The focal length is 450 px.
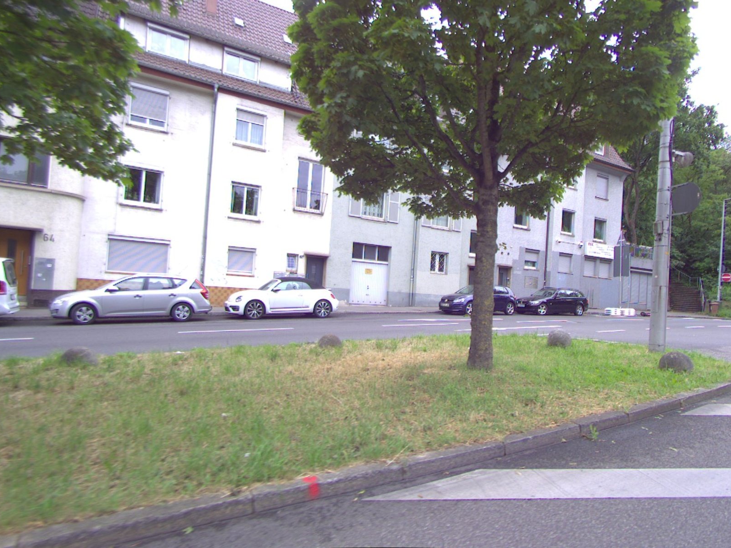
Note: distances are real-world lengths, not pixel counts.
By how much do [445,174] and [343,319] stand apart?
7848 millimetres

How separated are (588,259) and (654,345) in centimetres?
2455

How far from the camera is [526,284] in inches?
1102

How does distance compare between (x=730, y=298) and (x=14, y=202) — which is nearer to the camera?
(x=14, y=202)

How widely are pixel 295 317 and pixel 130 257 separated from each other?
7.74 meters

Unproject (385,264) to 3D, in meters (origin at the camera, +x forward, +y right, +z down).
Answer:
(23.62, 1.07, -0.47)

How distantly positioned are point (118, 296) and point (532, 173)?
40.3 ft

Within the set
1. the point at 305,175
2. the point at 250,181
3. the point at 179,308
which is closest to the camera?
the point at 179,308

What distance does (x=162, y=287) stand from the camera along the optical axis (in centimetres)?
1459

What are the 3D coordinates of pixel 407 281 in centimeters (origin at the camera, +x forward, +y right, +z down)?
(2392, 225, 39)

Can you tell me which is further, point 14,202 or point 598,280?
point 598,280

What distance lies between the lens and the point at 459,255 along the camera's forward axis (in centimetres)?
2554

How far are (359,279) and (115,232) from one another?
10757 millimetres

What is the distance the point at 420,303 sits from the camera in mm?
23250

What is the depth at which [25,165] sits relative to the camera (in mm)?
15908

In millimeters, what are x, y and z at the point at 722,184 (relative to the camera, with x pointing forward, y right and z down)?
(48115, 39608, -9540)

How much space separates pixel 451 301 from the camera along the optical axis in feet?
66.9

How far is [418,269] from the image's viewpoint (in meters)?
23.8

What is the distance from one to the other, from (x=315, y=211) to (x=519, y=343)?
46.5 feet

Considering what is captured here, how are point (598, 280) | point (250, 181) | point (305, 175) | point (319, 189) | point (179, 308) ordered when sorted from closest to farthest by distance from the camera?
point (179, 308)
point (250, 181)
point (319, 189)
point (305, 175)
point (598, 280)

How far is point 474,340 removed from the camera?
6435mm

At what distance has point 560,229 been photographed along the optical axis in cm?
2895

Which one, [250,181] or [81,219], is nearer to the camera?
[81,219]
